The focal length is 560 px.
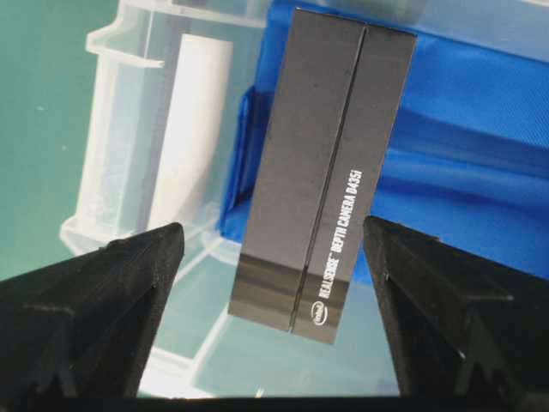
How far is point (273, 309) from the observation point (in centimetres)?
25.8

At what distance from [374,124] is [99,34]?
0.369 ft

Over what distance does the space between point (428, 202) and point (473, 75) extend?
0.072m

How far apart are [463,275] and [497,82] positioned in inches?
8.72

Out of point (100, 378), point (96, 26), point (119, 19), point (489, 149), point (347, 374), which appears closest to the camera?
point (100, 378)

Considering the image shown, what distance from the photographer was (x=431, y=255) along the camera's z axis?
0.118 meters

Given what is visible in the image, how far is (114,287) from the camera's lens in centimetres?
11.4

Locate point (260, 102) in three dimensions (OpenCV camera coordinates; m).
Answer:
(-0.006, -0.062, 0.312)

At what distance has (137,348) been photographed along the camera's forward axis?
0.426ft

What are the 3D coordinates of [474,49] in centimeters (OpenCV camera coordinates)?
(10.7, -8.6, 29.3)

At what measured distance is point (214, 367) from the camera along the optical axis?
0.245m

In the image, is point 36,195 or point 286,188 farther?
point 36,195

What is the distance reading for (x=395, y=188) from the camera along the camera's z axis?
319mm

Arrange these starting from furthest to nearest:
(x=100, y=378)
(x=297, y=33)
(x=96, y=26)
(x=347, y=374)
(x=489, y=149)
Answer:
(x=96, y=26), (x=489, y=149), (x=347, y=374), (x=297, y=33), (x=100, y=378)

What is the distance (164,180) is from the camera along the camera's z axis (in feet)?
0.814

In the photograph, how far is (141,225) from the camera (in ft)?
0.781

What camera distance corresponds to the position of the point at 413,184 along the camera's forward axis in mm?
317

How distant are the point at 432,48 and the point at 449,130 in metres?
0.044

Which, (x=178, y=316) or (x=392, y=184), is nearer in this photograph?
(x=178, y=316)

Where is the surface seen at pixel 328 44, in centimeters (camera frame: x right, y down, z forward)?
(2.3, -6.9, 22.7)

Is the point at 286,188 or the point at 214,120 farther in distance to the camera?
the point at 214,120

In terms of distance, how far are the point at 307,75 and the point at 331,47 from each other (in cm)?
1.5

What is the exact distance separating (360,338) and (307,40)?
15.6cm
